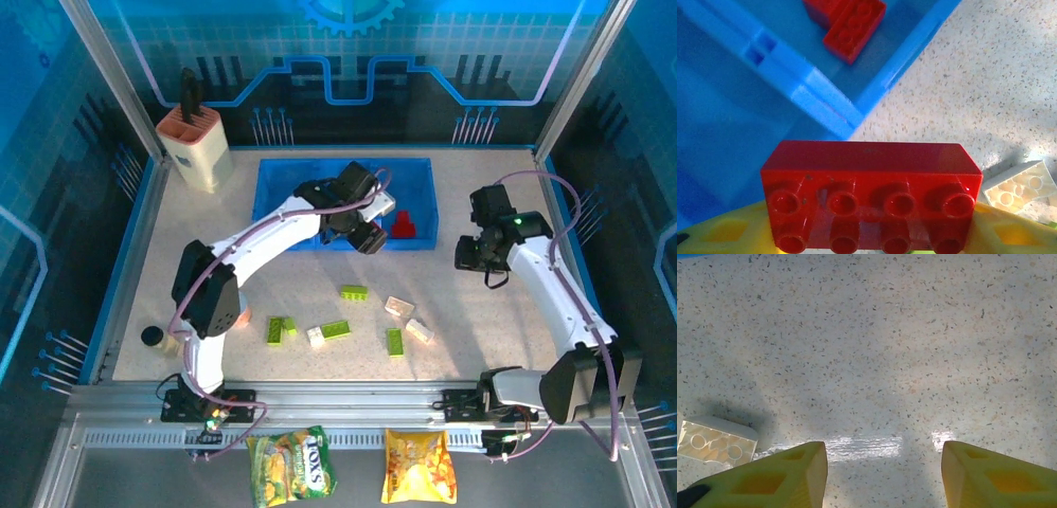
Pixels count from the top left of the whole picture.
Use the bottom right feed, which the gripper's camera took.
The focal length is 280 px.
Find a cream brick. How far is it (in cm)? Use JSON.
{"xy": [717, 439], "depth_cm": 23.2}
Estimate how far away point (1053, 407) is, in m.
0.246
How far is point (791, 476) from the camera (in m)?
0.067
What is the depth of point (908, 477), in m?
0.257
